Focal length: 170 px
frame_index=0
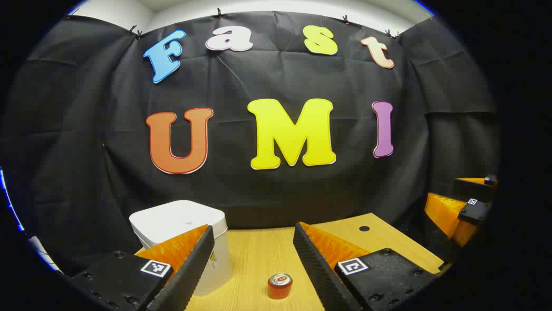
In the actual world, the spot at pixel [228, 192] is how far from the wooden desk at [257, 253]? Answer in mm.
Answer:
About 289 mm.
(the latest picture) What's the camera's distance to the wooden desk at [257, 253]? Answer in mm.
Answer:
Approximately 525 mm.
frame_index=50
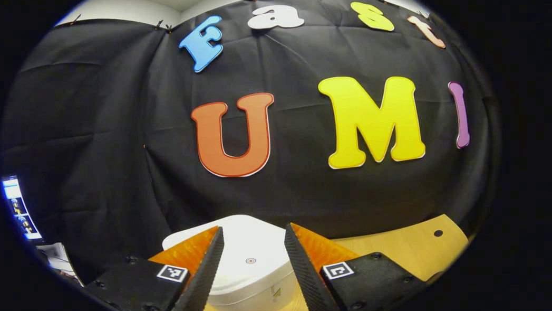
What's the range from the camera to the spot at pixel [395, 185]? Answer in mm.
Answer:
About 417 mm.
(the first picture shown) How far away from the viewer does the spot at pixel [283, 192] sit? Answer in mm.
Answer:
Estimated at 634 mm.
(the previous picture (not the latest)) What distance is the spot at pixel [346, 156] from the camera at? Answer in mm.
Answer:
It's roughly 648 mm from the lens.
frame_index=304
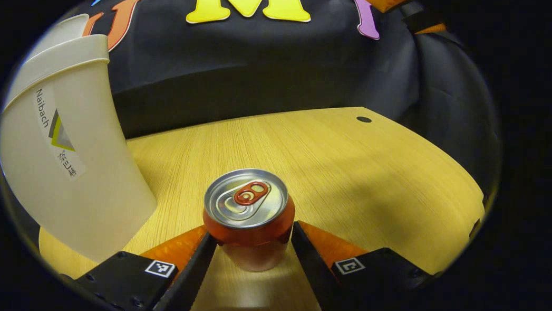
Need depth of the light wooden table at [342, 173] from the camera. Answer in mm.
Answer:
274 mm, roughly.
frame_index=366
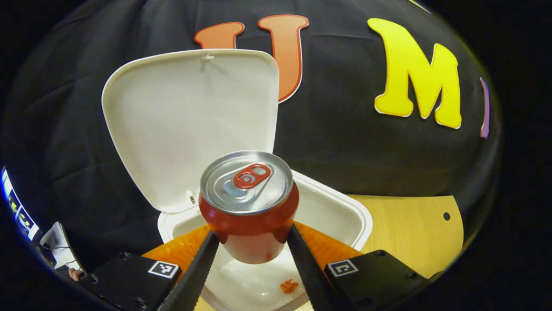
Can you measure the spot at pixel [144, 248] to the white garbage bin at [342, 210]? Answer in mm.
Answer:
Close to 914 mm.
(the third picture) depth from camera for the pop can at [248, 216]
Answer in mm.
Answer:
It's roughly 88 mm from the lens.
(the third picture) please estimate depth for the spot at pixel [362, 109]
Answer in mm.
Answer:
Its depth is about 582 mm.
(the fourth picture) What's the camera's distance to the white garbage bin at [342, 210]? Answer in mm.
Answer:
About 176 mm from the camera.
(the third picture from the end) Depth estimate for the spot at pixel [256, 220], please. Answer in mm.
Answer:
About 298 mm.
